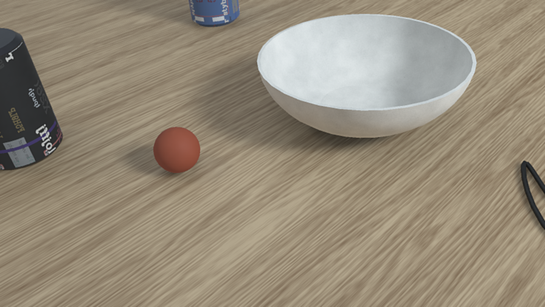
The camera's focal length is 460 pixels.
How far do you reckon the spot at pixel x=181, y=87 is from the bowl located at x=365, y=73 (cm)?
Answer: ~20.9 cm
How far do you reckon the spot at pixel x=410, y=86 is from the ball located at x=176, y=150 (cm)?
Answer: ~25.2 cm
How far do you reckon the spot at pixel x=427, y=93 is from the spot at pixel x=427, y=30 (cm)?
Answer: ~7.2 cm
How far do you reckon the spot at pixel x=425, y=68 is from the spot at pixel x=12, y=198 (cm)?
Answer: ~40.9 cm
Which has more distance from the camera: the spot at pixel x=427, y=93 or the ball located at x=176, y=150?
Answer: the spot at pixel x=427, y=93
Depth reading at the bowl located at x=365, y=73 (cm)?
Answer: ~50.8 cm
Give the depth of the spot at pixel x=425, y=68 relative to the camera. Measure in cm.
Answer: ~47.7 cm
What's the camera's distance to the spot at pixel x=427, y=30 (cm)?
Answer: ~47.8 cm
